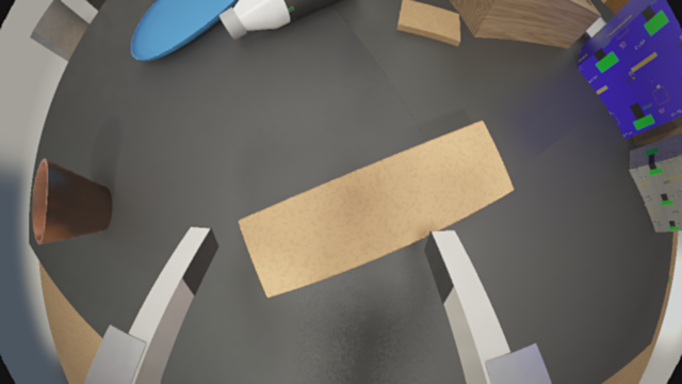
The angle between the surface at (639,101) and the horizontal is 90°.
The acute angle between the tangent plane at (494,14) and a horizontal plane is 90°.
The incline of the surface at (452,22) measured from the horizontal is 0°.
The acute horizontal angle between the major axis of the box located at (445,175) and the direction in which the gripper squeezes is 22°.
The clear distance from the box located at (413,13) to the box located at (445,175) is 9 cm.
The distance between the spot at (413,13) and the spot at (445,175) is 16 cm.
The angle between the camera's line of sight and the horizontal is 82°.
